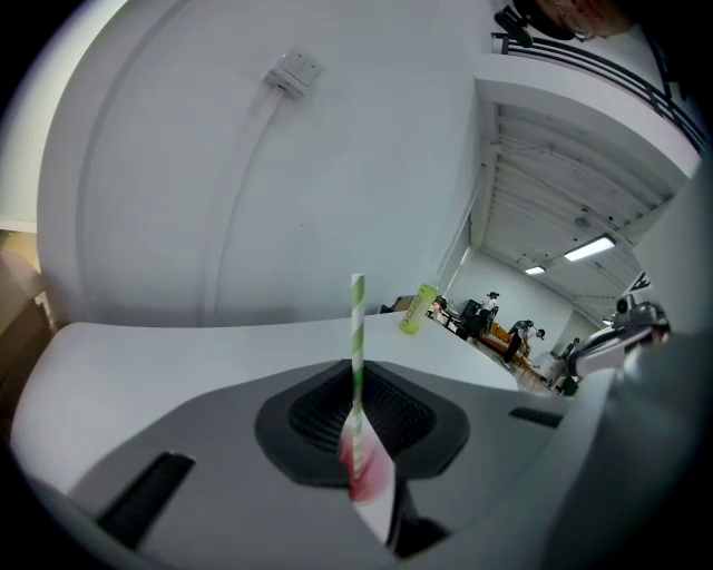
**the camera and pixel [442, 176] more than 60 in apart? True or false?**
false

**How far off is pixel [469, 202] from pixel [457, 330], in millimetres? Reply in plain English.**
The 3D distance between pixel [457, 330] and pixel [469, 202] comes to 2190 mm.

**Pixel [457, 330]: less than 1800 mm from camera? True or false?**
false

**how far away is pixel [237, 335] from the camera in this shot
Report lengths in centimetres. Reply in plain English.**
From the viewpoint of this photo, pixel [237, 335] is 25.7 cm away.

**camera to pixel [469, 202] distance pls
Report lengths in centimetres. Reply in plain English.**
Seen from the camera, pixel [469, 202] lies at a depth of 158.6 cm.

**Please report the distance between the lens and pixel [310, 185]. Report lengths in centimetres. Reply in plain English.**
The depth of pixel [310, 185] is 35.1 cm.

